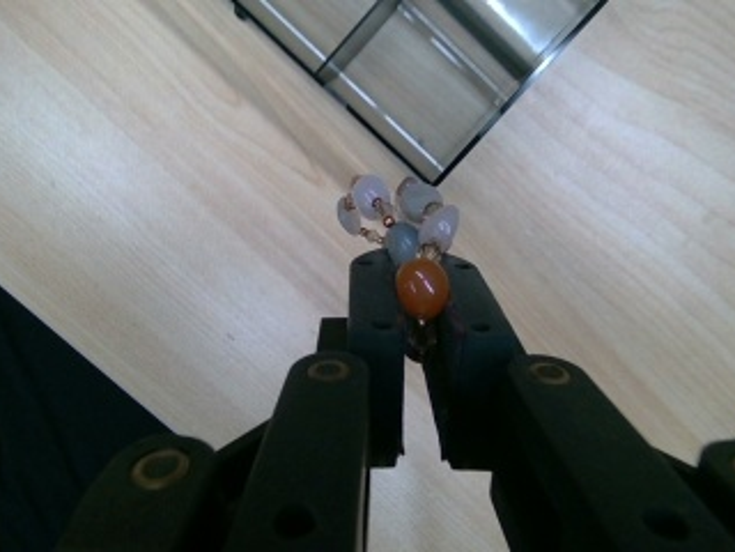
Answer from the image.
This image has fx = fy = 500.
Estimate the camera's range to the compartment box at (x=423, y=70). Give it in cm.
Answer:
21.4
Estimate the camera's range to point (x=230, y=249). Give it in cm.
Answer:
22.4
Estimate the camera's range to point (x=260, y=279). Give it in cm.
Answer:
22.5
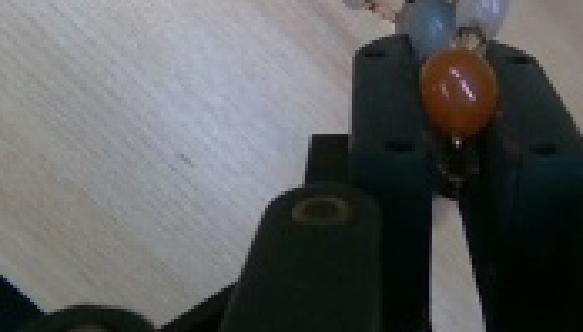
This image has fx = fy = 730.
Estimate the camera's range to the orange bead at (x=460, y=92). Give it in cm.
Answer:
8.9
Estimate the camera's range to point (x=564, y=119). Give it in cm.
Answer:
8.4
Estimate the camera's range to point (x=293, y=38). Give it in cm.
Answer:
16.4
